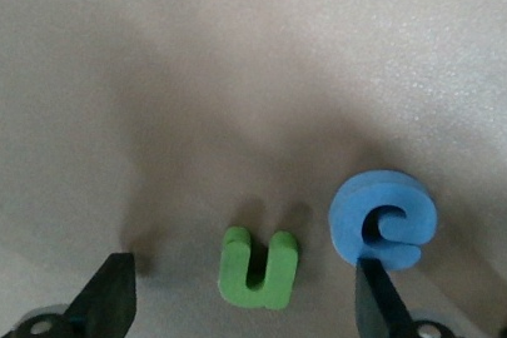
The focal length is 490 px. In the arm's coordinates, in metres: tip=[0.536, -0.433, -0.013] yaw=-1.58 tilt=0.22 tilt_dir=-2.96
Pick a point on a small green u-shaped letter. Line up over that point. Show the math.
Small green u-shaped letter: at (243, 289)
Spot straight below the gripper: (243, 291)
Error right in the picture ≈ 0.001 m
Error up in the picture ≈ 0.014 m
Picture right, in the arm's axes = (cos(yaw), sin(yaw)) = (cos(-1.58), sin(-1.58)) = (-0.009, -1.000)
Picture up, in the arm's axes = (-sin(yaw), cos(yaw)) = (1.000, -0.009)
Move = error right * picture right + error up * picture up = 0.001 * (-0.009, -1.000) + 0.014 * (1.000, -0.009) = (0.014, -0.001) m
Goal = tip + move = (0.536, -0.433) + (0.014, -0.001) = (0.550, -0.434) m
Length of the move = sqrt(0.014^2 + (-0.001)^2) = 0.014 m
Already lined up (within 0.02 m)? 0.014 < 0.02, so yes
